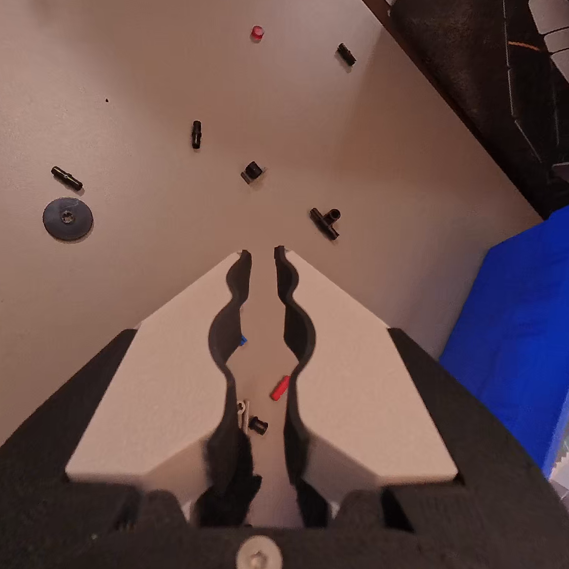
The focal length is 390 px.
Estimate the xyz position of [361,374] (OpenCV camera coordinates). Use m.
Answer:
(0.016, 0.019, 0.083)

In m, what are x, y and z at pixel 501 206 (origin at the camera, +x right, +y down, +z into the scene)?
(0.165, -0.060, 0.309)

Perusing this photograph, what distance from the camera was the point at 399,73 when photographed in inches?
12.01

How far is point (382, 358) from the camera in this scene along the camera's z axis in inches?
3.43

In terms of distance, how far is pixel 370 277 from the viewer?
0.258 metres

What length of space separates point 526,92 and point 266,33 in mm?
182

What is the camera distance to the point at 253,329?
225 mm

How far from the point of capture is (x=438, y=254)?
0.922 feet

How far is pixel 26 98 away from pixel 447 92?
0.971 feet

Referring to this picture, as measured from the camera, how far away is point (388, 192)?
0.278 meters

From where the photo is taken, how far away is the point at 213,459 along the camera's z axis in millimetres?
70

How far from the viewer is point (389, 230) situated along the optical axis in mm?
271

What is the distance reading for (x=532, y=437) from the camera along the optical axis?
0.517ft

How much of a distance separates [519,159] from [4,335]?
0.359 m

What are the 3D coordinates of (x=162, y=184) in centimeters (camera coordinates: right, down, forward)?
(-7.2, -5.8, 22.6)
